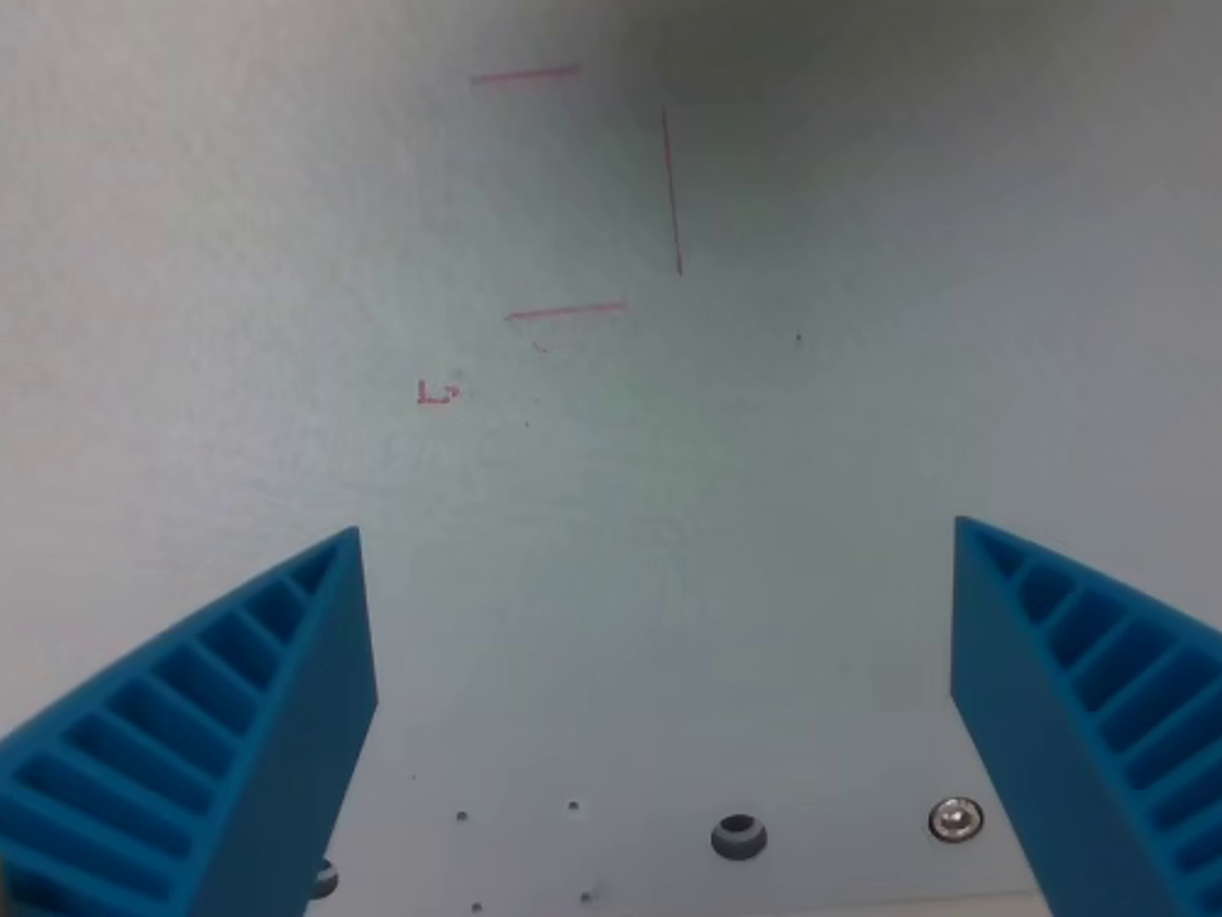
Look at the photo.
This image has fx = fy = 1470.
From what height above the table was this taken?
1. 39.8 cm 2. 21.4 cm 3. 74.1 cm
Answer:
1
